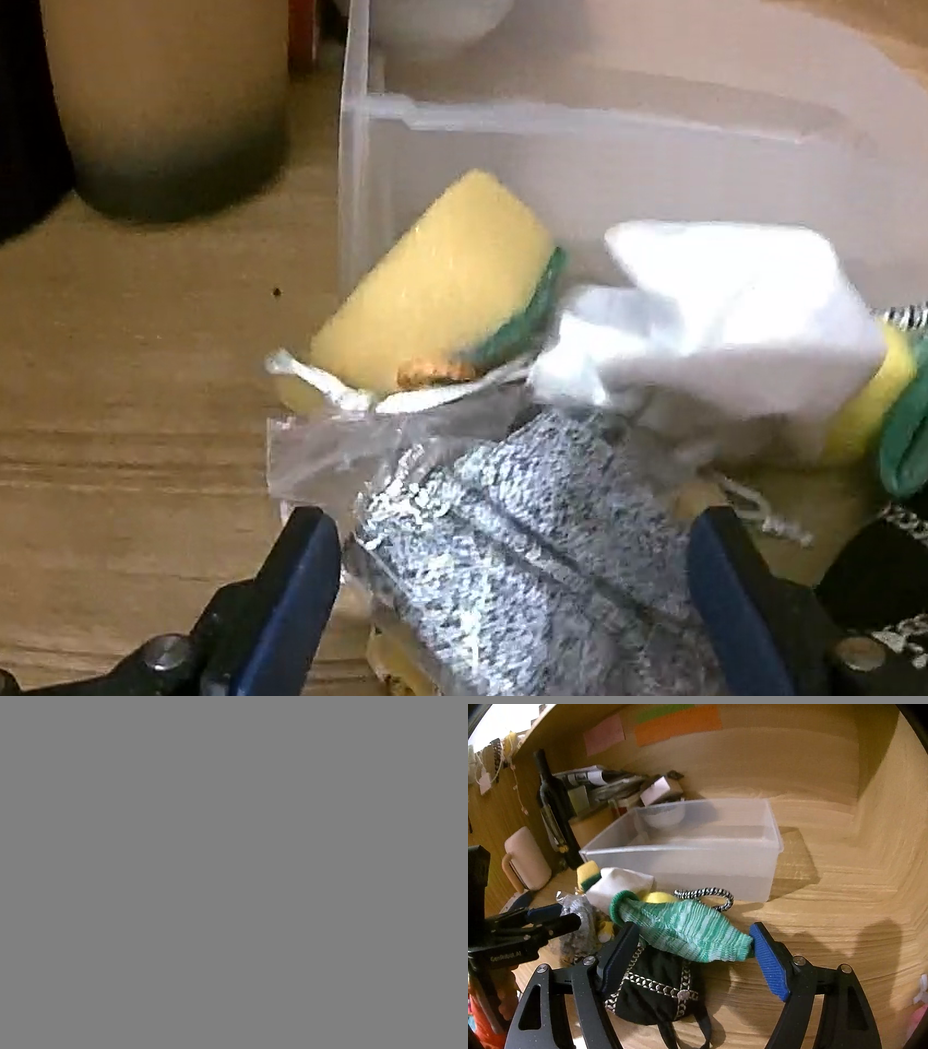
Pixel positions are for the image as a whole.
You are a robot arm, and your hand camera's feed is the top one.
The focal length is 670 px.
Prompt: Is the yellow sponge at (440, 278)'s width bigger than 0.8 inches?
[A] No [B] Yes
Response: [B] Yes

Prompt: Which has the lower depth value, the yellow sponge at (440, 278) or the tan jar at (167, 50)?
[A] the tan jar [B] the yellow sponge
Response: [B] the yellow sponge

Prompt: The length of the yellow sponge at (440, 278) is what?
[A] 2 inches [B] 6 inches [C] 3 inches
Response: [A] 2 inches

